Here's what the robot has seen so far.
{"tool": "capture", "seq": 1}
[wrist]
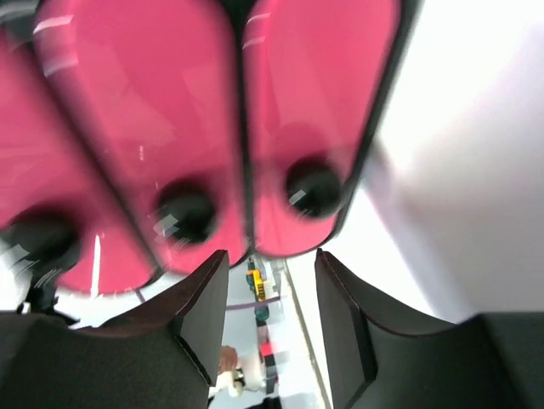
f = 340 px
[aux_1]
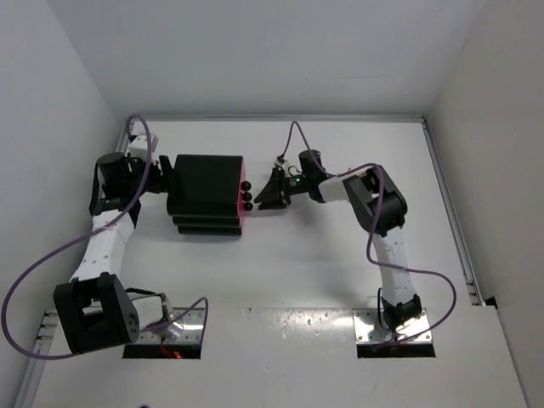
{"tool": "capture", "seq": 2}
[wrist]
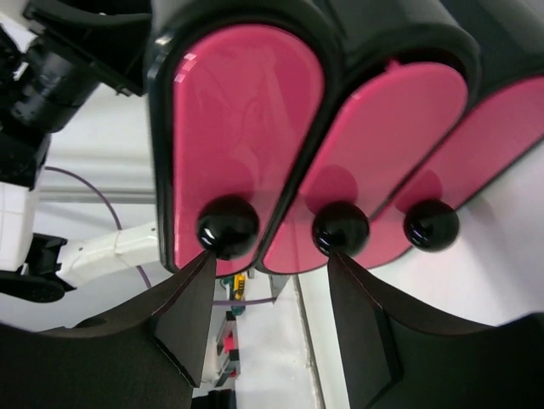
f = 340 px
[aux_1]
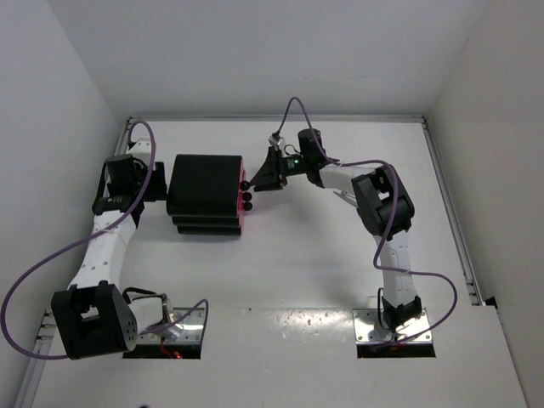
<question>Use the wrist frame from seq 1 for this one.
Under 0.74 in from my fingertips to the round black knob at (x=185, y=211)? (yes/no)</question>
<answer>No</answer>
